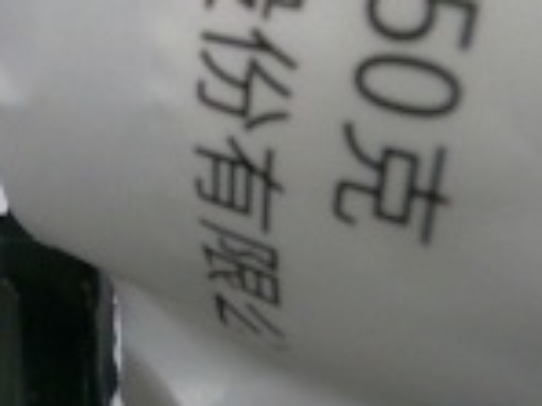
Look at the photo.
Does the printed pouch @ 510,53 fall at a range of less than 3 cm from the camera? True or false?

false

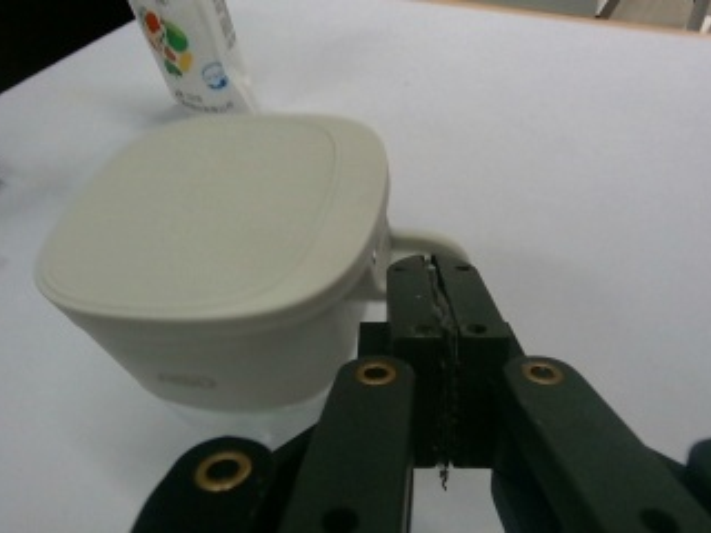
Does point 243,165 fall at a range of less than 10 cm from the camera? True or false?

false

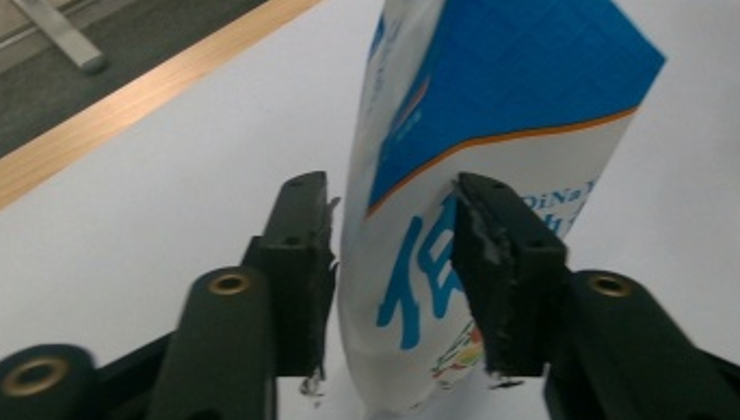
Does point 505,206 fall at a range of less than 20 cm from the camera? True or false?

true

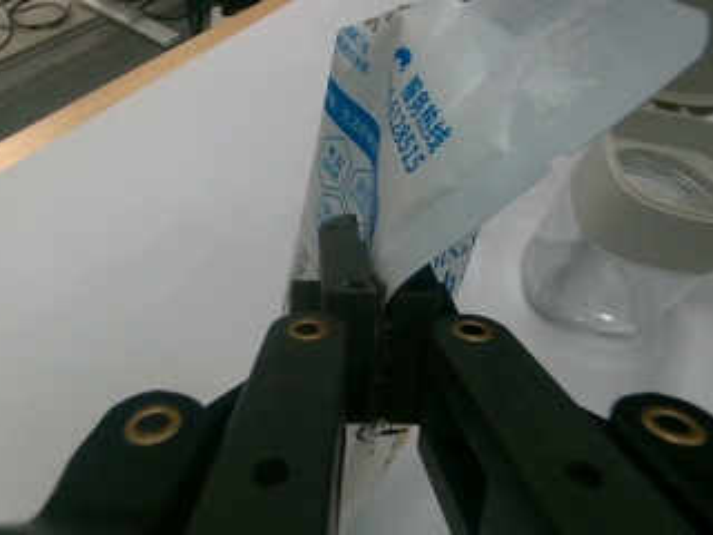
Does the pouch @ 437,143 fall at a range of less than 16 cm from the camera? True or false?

true

